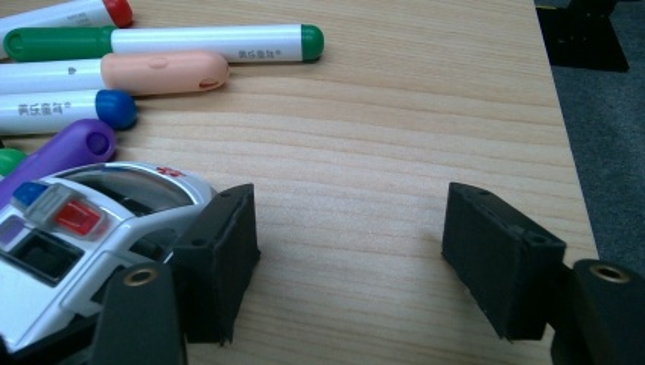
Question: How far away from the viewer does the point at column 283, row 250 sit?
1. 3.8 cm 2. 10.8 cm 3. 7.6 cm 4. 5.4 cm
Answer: 2

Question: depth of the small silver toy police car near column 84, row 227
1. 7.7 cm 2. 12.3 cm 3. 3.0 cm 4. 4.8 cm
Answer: 1

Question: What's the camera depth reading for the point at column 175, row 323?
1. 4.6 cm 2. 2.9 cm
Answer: 1

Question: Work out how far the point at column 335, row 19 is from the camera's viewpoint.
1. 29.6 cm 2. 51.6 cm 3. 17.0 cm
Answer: 3

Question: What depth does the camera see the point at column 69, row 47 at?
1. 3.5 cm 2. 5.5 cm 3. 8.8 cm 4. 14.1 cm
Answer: 4

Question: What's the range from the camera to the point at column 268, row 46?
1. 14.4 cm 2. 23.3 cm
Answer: 1

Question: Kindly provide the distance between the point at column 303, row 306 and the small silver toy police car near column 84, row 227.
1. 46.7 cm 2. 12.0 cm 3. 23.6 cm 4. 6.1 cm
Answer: 4

